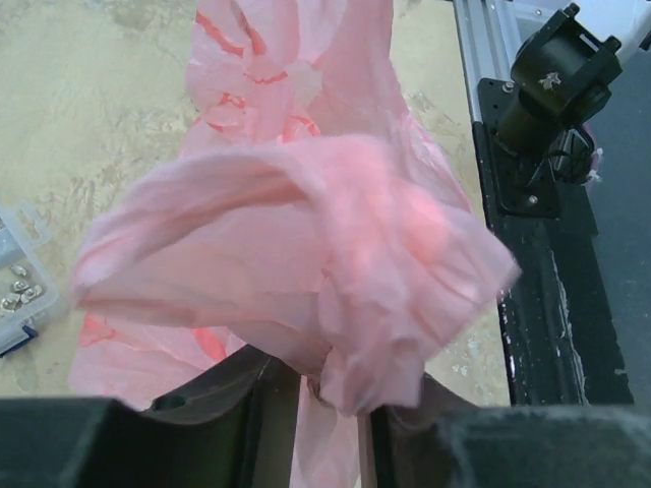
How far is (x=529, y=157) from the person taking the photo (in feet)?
1.53

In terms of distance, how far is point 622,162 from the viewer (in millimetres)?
509

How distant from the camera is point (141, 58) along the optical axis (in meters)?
0.48

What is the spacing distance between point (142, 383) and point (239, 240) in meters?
0.25

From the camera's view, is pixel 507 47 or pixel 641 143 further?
pixel 507 47

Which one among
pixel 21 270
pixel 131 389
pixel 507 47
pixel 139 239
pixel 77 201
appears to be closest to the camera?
pixel 139 239

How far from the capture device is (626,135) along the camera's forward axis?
0.53 m

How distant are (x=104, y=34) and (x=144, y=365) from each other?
38.5cm

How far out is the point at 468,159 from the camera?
482 mm

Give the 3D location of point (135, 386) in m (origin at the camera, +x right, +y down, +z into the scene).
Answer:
(-0.124, 0.094, 0.292)

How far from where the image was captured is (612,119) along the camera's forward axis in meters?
0.55

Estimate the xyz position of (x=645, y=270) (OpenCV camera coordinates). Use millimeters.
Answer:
(335, 28, 434)

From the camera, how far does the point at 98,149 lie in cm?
41.8

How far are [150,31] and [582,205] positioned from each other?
52.2cm

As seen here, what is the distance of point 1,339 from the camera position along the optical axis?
0.30m

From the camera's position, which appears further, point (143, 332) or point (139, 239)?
point (143, 332)

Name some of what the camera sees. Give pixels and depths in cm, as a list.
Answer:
- black frame rail (535,306): 39.8 cm

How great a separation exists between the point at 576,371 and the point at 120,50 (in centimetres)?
55.9
